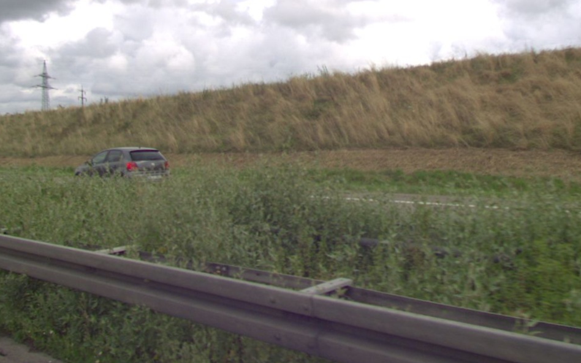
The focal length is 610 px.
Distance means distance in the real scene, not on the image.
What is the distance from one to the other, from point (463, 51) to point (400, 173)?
8.74 metres

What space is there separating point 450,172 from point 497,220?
62.2 feet

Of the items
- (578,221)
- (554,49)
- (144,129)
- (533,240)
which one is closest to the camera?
(578,221)

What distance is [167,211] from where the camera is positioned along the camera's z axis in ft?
22.9

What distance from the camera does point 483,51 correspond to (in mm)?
30365

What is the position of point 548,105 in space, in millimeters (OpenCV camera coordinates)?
(9972, -2863, 23270)

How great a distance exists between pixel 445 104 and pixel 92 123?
1226 inches

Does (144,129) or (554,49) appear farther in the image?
(144,129)

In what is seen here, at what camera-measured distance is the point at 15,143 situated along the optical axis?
2161 inches

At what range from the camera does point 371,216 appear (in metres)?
5.01

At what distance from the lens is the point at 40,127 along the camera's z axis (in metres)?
55.2

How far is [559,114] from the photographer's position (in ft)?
74.2

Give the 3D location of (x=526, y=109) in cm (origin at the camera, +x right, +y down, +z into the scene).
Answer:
(920, -272, 2351)

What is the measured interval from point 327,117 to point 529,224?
1065 inches

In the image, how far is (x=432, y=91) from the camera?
91.6ft

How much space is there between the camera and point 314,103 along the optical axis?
33336mm

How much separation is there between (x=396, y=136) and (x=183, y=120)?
1820cm

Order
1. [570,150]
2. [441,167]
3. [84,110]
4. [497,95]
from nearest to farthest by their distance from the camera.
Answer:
[570,150] < [441,167] < [497,95] < [84,110]

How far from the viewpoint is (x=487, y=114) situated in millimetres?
24541

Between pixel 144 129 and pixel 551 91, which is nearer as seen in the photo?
pixel 551 91

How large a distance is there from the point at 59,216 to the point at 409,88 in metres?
22.9

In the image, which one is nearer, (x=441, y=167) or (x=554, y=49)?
(x=441, y=167)

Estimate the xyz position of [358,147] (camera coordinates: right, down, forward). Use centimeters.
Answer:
(306, -148, 2715)
